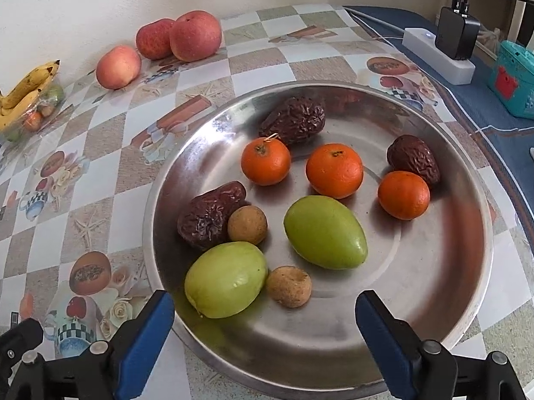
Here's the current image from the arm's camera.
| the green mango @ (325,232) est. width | 3.9 centimeters |
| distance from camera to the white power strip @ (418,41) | 25.7 centimeters |
